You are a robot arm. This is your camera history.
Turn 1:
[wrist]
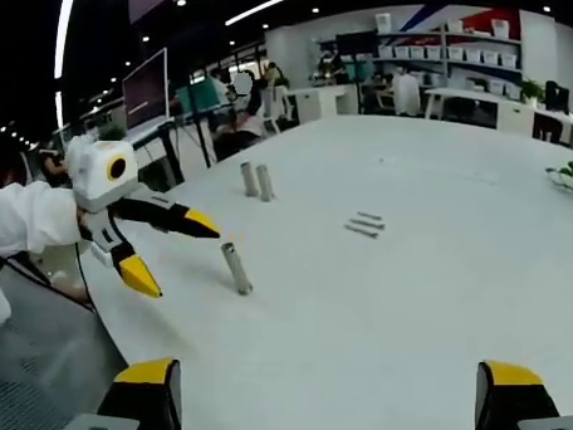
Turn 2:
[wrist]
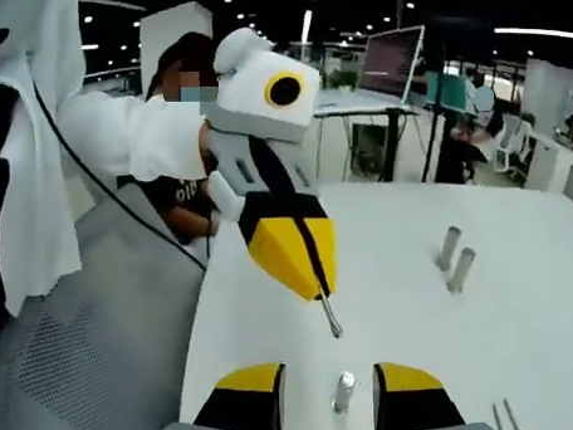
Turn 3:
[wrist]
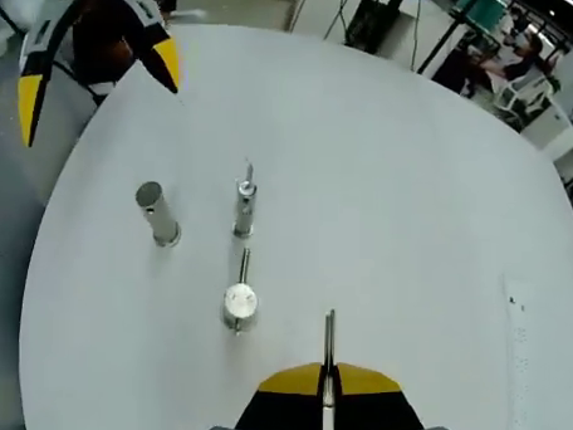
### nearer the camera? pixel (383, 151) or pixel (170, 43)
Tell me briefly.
Pixel (170, 43), it seems.

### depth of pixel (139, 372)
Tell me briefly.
About 15.7 centimeters.

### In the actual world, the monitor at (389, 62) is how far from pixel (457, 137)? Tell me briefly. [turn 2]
Just about 178.6 centimeters.

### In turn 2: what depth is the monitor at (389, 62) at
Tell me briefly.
Close to 66.2 centimeters.

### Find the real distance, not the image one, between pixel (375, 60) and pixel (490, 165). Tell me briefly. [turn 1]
About 552.8 centimeters.

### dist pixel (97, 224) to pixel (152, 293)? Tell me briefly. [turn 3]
Just about 9.1 centimeters.

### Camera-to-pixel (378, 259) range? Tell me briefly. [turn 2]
About 37.5 centimeters.

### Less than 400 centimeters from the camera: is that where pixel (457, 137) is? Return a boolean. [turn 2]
true

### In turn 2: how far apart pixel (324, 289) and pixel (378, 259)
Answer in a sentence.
I get 26.9 centimeters.

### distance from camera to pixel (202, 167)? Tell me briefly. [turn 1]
Looks like 227.7 centimeters.

